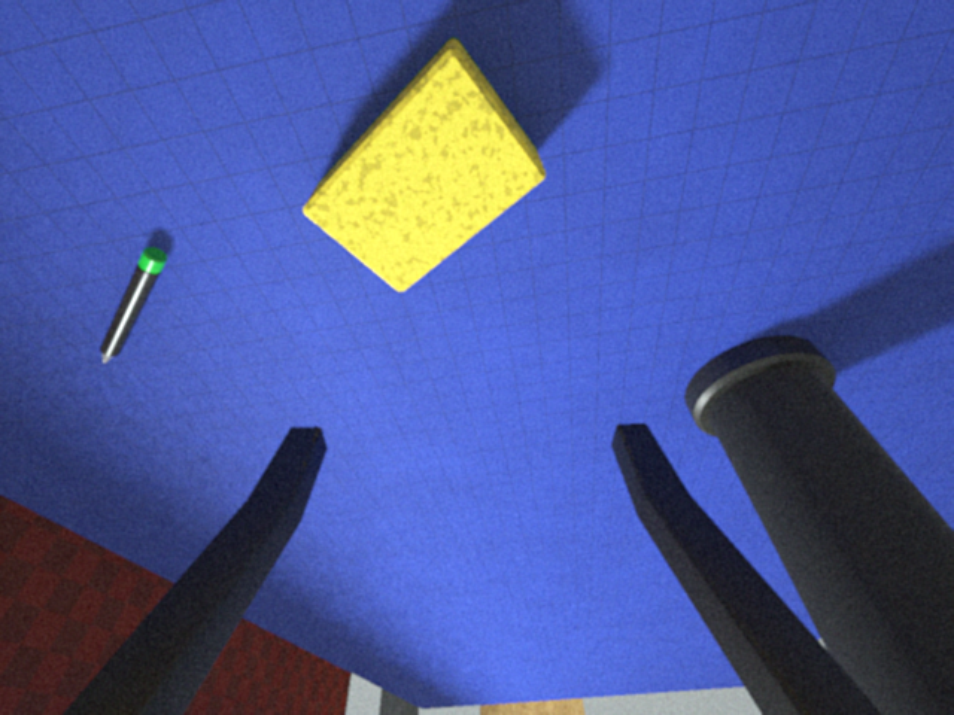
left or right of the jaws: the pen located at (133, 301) left
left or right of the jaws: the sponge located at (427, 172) left
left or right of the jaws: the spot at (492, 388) right
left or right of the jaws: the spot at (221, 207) left
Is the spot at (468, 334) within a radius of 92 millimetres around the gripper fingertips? no
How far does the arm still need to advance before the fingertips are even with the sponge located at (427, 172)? 9.6 centimetres
